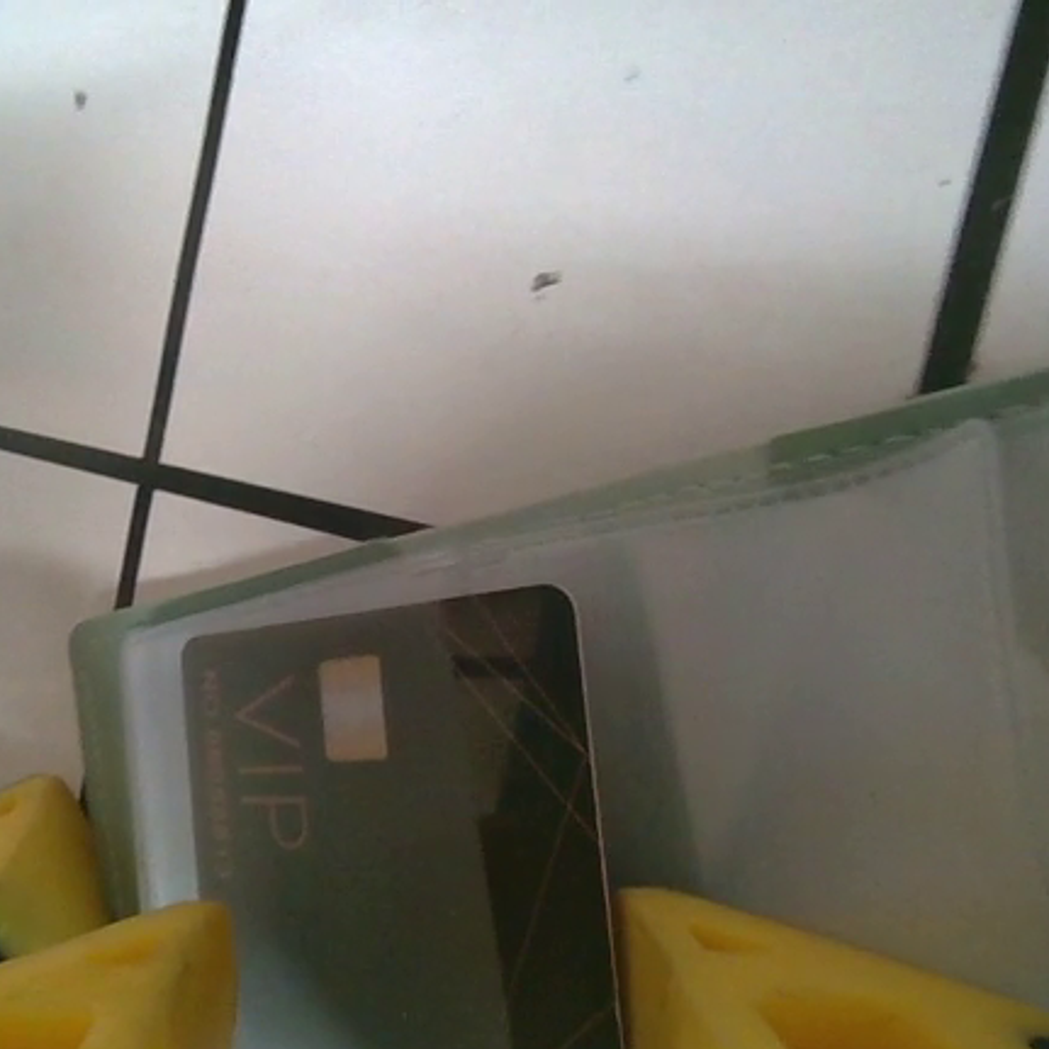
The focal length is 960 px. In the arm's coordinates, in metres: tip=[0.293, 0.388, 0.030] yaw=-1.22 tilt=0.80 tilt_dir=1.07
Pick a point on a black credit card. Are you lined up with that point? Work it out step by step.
Black credit card: at (397, 806)
Spot straight below the gripper: (453, 934)
Offset right in the picture ≈ -0.006 m
Offset up in the picture ≈ 0.013 m
Picture right, in the arm's axes = (cos(yaw), sin(yaw)) = (cos(-1.22), sin(-1.22)) = (0.344, -0.939)
Picture up, in the arm's axes = (-sin(yaw), cos(yaw)) = (0.939, 0.344)
Move = offset right × picture right + offset up × picture up = -0.006 × (0.344, -0.939) + 0.013 × (0.939, 0.344) = (0.010, 0.010) m
New position = tip + move = (0.293, 0.388) + (0.010, 0.010) = (0.303, 0.398) m
Distance to move = √(0.010² + 0.010²) = 0.014 m
Lined up (within 0.02 m)? 0.014 < 0.02, so yes
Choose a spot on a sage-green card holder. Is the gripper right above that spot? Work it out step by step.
Sage-green card holder: at (787, 660)
Spot straight below the gripper: (453, 934)
Offset right in the picture ≈ 0.032 m
Offset up in the picture ≈ 0.027 m
Picture right, in the arm's axes = (cos(yaw), sin(yaw)) = (cos(-1.22), sin(-1.22)) = (0.344, -0.939)
Picture up, in the arm's axes = (-sin(yaw), cos(yaw)) = (0.939, 0.344)
Move = offset right × picture right + offset up × picture up = 0.032 × (0.344, -0.939) + 0.027 × (0.939, 0.344) = (0.036, -0.021) m
New position = tip + move = (0.293, 0.388) + (0.036, -0.021) = (0.329, 0.367) m
Distance to move = √(0.036² + (-0.021)²) = 0.042 m
Lined up (within 0.02 m)? 0.042 ≥ 0.02, so no
